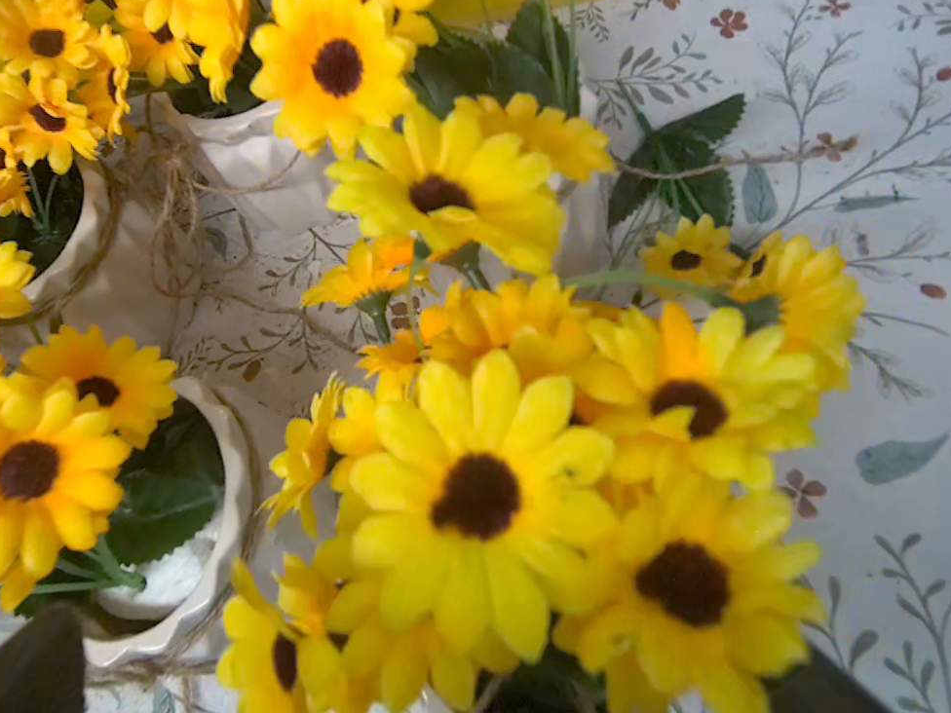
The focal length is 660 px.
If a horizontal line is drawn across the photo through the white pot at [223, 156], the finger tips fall below it.
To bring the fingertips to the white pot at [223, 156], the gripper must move 8.7 centimetres left, 0.1 centimetres up and 22.0 centimetres forward.
